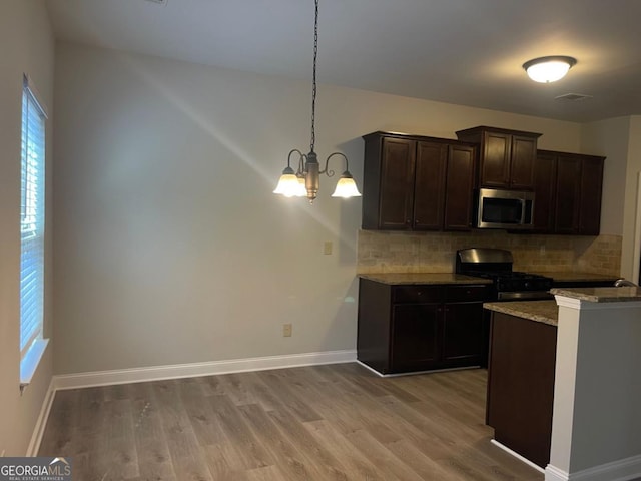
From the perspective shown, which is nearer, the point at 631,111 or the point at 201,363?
the point at 201,363

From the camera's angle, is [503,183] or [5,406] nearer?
[5,406]

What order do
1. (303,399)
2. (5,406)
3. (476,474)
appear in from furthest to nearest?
(303,399) > (476,474) > (5,406)

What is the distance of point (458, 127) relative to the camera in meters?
5.06

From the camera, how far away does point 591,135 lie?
5.66 metres

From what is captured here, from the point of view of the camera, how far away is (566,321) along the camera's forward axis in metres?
2.46

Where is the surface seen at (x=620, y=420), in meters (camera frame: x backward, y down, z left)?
(-2.61, 1.00, -1.67)

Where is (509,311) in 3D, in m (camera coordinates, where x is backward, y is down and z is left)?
(-2.83, 0.43, -1.14)

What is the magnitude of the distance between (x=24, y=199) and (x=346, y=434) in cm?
239

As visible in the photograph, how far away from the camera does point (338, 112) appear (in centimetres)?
453

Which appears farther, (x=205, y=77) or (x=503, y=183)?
(x=503, y=183)

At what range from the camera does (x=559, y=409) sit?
8.18 feet

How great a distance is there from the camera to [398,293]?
4.18 m

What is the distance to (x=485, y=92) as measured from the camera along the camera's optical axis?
4531 millimetres

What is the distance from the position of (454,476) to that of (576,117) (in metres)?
4.57

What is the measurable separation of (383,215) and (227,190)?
1.45 metres

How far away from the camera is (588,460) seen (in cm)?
251

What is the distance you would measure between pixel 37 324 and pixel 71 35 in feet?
6.88

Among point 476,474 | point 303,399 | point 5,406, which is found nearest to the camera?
point 5,406

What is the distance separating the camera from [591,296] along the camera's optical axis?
2.38 metres

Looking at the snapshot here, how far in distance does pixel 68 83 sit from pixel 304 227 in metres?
2.27

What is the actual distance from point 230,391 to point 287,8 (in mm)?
2836

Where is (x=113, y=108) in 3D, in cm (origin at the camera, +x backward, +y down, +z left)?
(-375, -106, 166)
